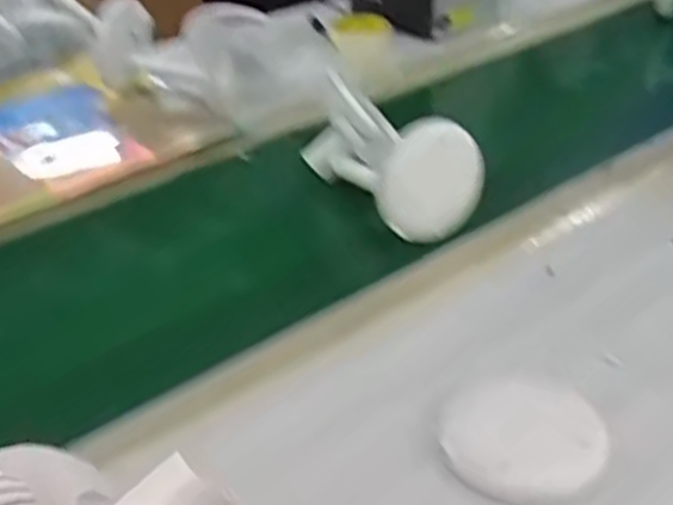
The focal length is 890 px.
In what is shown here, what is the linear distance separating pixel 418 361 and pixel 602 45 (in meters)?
0.952

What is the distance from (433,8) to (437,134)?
1.597 ft

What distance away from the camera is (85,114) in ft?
3.463

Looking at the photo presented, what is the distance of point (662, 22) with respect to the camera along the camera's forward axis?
1353mm

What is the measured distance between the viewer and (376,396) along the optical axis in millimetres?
643

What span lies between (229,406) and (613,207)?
40.5 centimetres

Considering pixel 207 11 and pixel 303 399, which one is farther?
pixel 207 11

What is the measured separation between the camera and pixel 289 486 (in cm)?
63.5

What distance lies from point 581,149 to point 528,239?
0.560 m

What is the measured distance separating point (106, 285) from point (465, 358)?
30.4cm

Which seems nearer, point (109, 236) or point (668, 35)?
point (109, 236)

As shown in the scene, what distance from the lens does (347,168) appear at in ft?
2.918

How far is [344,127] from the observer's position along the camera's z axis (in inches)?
34.79

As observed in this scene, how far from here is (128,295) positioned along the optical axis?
0.740m

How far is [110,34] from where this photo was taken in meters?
1.082

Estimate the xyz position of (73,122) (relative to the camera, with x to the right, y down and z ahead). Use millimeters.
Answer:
(-307, -152, 1050)

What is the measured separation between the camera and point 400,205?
0.795m

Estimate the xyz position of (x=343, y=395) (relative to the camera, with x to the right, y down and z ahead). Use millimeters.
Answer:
(5, 104, 646)

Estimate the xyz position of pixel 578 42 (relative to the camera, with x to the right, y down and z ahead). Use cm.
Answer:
(40.2, -35.0, 145.8)

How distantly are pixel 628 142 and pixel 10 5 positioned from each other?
0.921 m

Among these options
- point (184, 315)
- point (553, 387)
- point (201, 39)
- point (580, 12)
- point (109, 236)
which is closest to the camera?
point (553, 387)

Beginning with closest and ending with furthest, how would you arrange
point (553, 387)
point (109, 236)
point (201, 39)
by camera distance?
point (553, 387), point (109, 236), point (201, 39)

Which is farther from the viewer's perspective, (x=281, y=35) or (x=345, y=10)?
(x=345, y=10)
